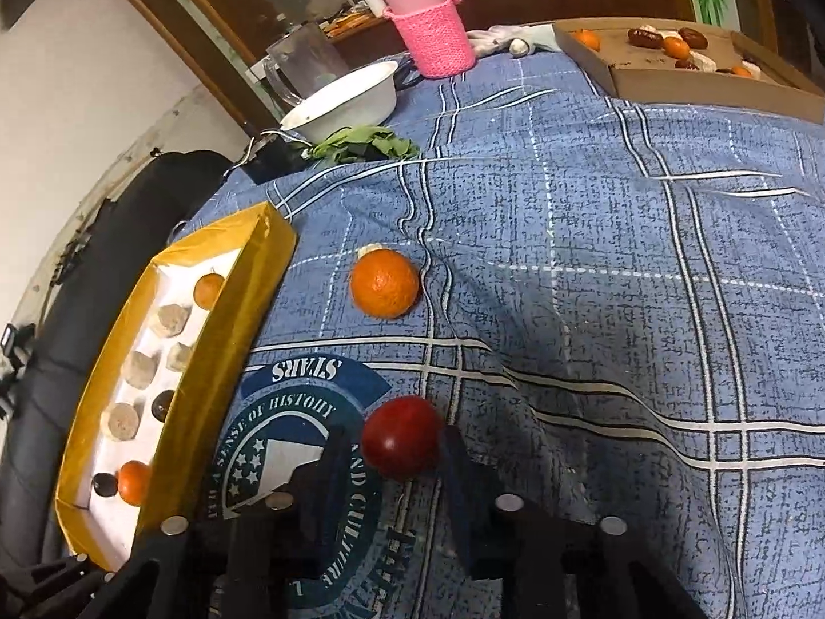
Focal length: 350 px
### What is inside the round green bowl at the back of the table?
The bowl at the back is white rather than green, and its contents can't be clearly seen.

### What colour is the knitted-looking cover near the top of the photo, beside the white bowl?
The knitted-looking cover is pink.

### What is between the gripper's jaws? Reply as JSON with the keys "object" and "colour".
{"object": "round, smooth fruit or vegetable", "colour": "red"}

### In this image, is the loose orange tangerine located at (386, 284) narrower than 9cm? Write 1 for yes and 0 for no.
1

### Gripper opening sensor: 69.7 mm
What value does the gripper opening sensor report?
The gripper opening sensor reports 69.7 mm.

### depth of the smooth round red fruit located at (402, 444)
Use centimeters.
About 12.0cm

